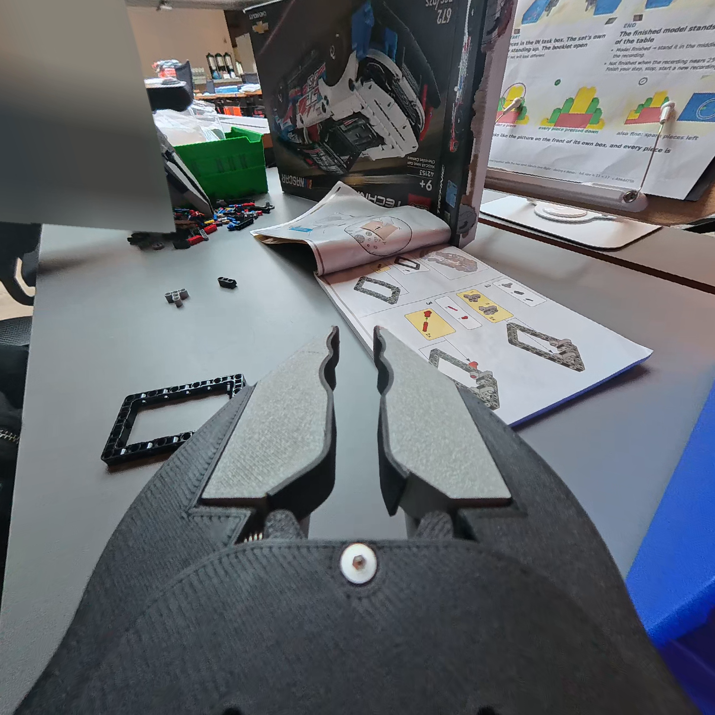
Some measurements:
1. In terms of depth, which comes first from the camera: point <313, 684> or point <5, 426>?
[1] point <313, 684>
[2] point <5, 426>
[1]
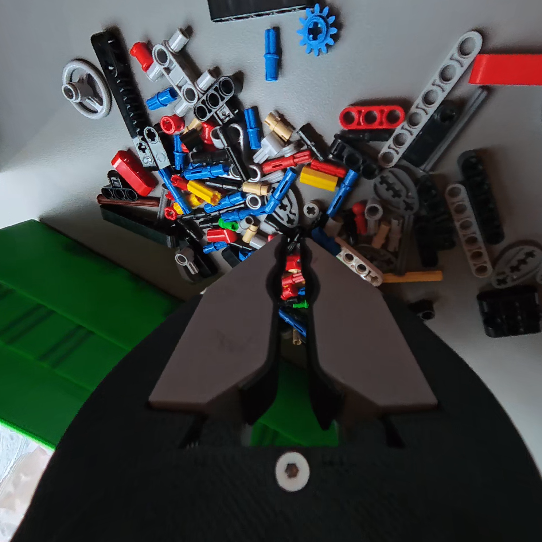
2. In terms of depth, which comes first from the camera: point <391, 316> or point <236, 202>?
[1] point <236, 202>
[2] point <391, 316>
[2]
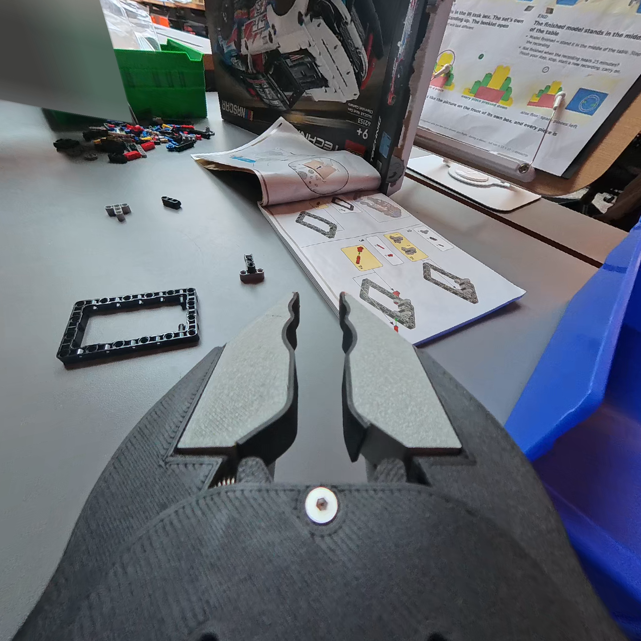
3. In terms of depth, which comes first from the camera: point <30, 535> or point <265, 278>?
[1] point <265, 278>
[2] point <30, 535>
[2]
